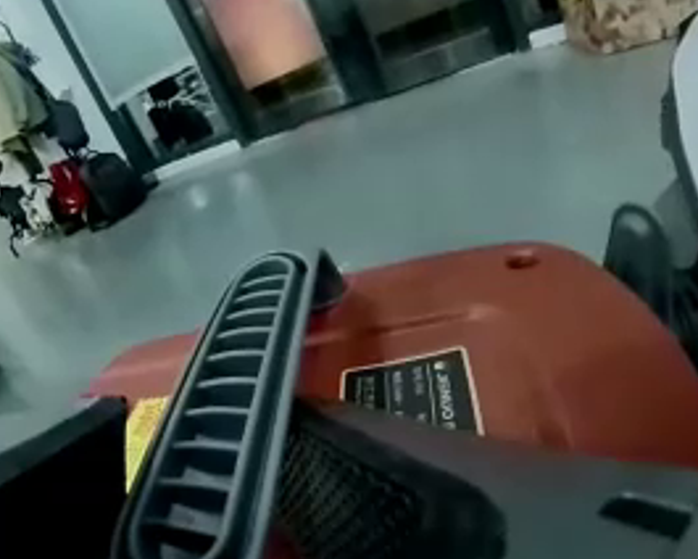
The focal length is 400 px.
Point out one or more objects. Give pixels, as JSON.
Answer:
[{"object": "black slotted plastic handle", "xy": [209, 420]}]

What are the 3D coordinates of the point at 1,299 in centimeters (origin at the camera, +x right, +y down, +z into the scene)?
(-189.0, 19.8, 165.8)

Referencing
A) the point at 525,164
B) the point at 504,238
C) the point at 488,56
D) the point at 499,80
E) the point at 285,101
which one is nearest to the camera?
the point at 504,238

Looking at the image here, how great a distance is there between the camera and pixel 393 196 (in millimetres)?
1213

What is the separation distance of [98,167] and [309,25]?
155.7 cm

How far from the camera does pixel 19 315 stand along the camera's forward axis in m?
1.40

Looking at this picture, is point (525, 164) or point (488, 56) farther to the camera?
point (488, 56)

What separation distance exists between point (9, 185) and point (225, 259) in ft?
8.72

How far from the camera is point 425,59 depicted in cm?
205.6

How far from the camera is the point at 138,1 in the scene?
1.88 m

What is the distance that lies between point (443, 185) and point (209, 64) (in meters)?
1.75

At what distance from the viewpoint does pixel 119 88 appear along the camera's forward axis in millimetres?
2278

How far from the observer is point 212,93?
2193mm

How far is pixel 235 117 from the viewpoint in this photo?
2290mm

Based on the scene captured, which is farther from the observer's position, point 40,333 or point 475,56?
point 475,56

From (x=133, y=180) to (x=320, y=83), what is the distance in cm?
133.8

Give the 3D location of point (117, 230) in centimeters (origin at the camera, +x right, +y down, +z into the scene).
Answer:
(-128.6, -24.9, 195.7)

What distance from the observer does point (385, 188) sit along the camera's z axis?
1271 millimetres
